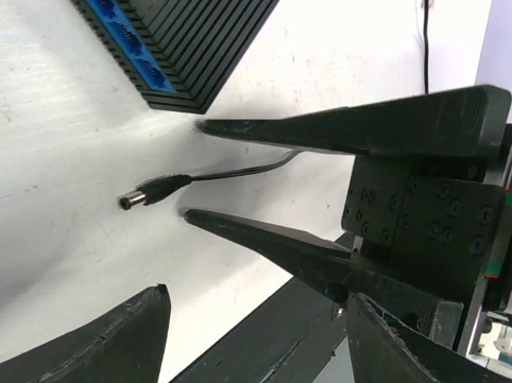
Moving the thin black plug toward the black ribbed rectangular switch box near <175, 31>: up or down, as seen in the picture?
up

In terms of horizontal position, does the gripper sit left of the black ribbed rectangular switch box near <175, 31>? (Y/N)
N

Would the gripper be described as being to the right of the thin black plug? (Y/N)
Y

